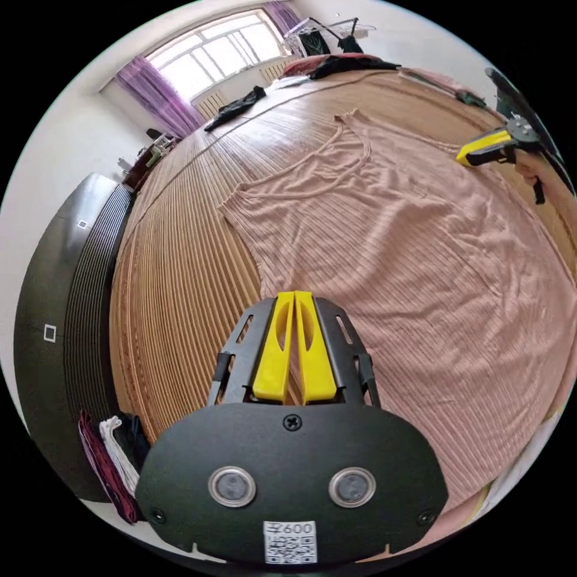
Question: Report the depth value at the spot at pixel column 379, row 283. (in millimeters)
Answer: 190 millimetres

Question: Report the depth value at the spot at pixel column 436, row 264. (in millimeters)
Answer: 166 millimetres

Question: Report the depth value at the spot at pixel column 402, row 238. (in millimeters)
Answer: 191 millimetres

Question: Report the depth value at the spot at pixel column 169, row 414. (in millimeters)
Answer: 247 millimetres

Question: Report the depth value at the spot at pixel column 429, row 371. (in millimeters)
Answer: 142 millimetres

Question: Report the depth value at the spot at pixel column 264, row 267. (in millimeters)
Answer: 258 millimetres

Question: How far is the spot at pixel column 397, row 187 from me, looking through this camera (millimeters)?
Answer: 209 millimetres

Question: How far does the spot at pixel column 436, row 264 sit from the spot at pixel column 264, row 267 (millimeters)?
Answer: 244 millimetres

